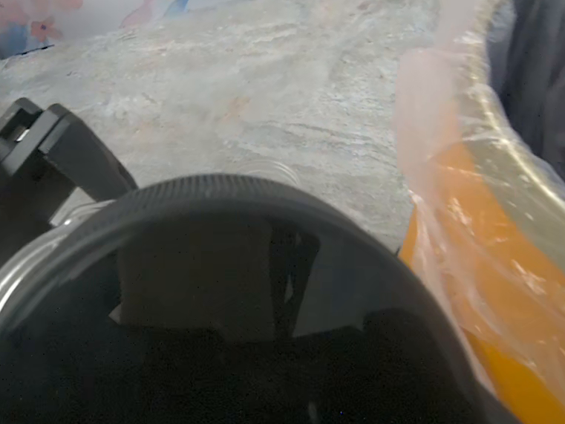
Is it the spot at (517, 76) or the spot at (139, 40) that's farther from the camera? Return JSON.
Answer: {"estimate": "spot at (139, 40)"}
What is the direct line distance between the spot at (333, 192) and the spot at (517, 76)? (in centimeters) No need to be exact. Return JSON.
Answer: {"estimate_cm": 25}
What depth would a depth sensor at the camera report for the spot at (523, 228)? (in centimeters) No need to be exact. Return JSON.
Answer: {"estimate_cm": 21}
